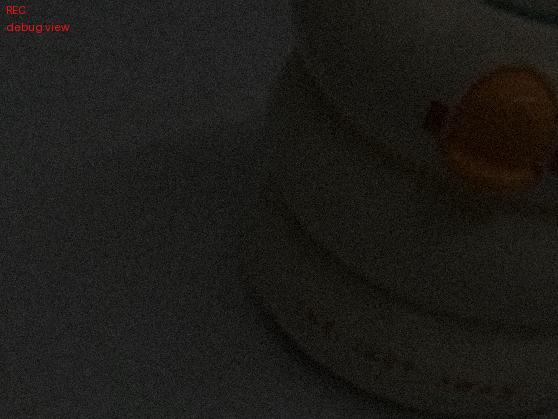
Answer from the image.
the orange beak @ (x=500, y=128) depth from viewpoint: 0.170 m
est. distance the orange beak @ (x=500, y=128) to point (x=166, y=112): 0.160 m
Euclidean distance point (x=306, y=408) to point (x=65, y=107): 0.137 m
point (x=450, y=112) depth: 0.174 m
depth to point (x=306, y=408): 0.225 m
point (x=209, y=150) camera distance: 0.298 m
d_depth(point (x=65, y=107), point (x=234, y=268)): 0.044 m
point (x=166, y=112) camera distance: 0.310 m
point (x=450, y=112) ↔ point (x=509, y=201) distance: 0.022 m
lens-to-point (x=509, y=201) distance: 0.183 m
